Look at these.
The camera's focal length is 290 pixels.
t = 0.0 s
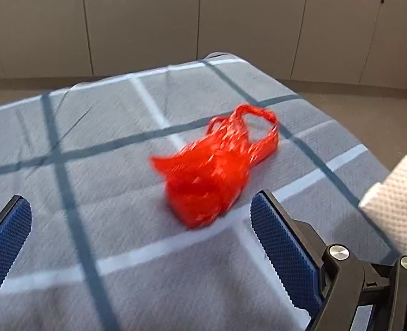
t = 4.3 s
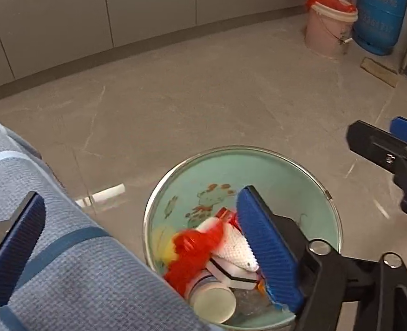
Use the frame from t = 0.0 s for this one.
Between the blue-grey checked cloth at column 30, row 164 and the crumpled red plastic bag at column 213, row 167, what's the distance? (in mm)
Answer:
About 153 millimetres
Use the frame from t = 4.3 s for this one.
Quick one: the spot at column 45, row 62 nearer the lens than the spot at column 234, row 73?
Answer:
Yes
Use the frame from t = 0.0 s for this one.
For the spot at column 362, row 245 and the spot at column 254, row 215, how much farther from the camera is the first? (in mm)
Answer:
About 79 millimetres
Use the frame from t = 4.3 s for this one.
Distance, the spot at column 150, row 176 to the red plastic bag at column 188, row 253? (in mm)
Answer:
About 494 millimetres
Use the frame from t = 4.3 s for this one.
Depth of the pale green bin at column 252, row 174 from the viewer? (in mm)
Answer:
About 380 millimetres
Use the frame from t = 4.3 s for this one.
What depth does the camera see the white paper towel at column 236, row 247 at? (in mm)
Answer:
About 346 millimetres
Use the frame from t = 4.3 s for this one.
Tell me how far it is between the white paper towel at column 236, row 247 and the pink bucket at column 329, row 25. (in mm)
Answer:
About 1196 millimetres
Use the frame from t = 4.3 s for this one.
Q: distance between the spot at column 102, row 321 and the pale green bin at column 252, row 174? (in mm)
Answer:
About 282 millimetres
